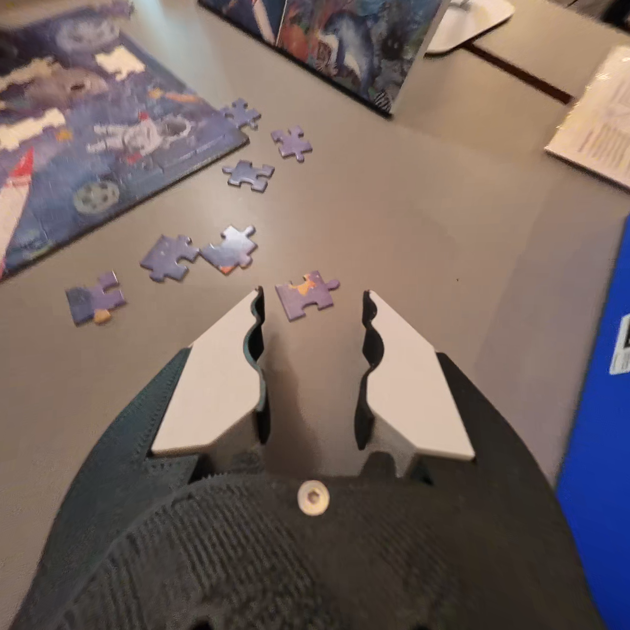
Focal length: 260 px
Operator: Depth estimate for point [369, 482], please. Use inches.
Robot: Somewhere near 2.1 inches.
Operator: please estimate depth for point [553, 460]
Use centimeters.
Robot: Somewhere near 14.2 centimeters.
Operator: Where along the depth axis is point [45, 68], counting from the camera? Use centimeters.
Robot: Estimated at 26.2 centimeters.
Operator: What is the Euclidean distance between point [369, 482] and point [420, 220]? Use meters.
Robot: Best guess: 0.195 meters.
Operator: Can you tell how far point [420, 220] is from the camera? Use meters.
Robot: Roughly 0.201 meters.
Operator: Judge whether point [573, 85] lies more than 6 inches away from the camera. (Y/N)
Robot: Y
